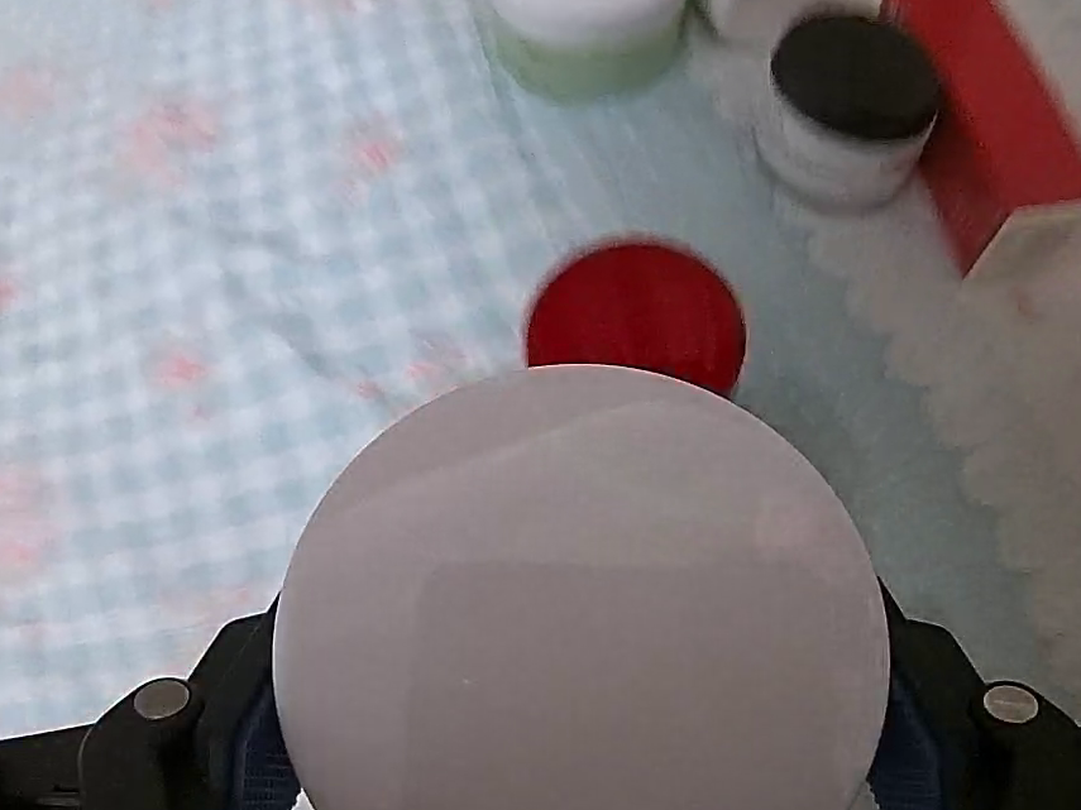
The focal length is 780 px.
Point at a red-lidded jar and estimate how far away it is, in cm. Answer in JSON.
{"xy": [634, 329], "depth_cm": 18.4}
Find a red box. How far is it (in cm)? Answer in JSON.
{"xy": [993, 132], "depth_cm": 21.0}
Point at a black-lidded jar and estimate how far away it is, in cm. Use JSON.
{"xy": [850, 105], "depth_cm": 21.0}
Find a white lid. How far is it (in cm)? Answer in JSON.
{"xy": [575, 648], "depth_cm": 7.3}
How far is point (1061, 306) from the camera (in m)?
0.223
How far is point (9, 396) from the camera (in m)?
0.217
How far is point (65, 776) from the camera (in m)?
0.061
